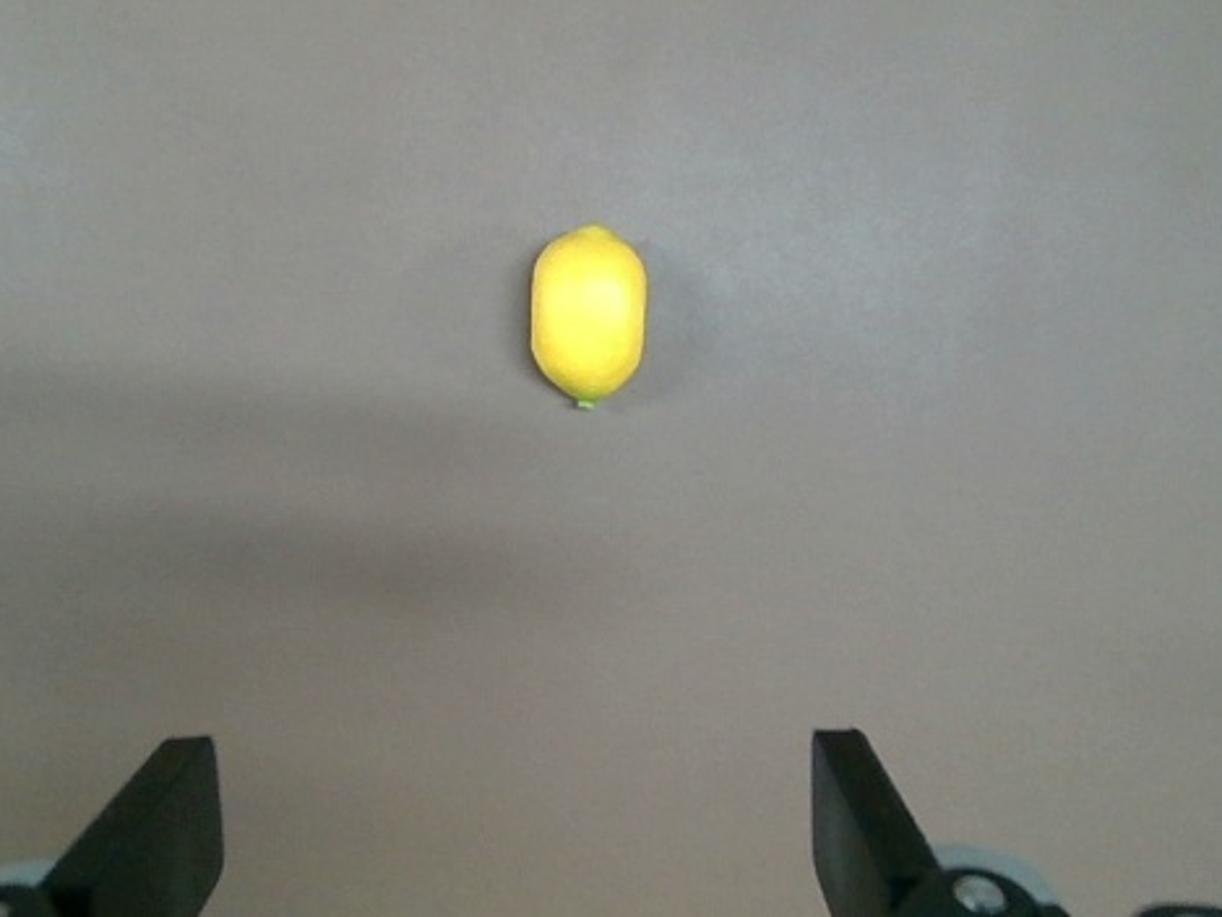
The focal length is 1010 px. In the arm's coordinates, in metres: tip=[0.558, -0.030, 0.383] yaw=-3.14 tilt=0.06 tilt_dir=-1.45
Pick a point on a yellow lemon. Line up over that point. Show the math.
Yellow lemon: pixel (587, 272)
Going straight down, the gripper lands at: (563, 449)
Error right in the picture ≈ 0.013 m
Error up in the picture ≈ 0.092 m
Picture right, in the arm's axes = (cos(yaw), sin(yaw)) = (cos(-3.14), sin(-3.14)) = (-1.000, -0.002)
Picture up, in the arm's axes = (-sin(yaw), cos(yaw)) = (0.002, -1.000)
Move = error right × picture right + error up × picture up = 0.013 × (-1.000, -0.002) + 0.092 × (0.002, -1.000) = (-0.013, -0.092) m
New position = tip + move = (0.558, -0.030) + (-0.013, -0.092) = (0.545, -0.122) m
Length of the move = √((-0.013)² + (-0.092)²) = 0.093 m
Lined up before the move (within 0.02 m)? 0.093 ≥ 0.02, so no
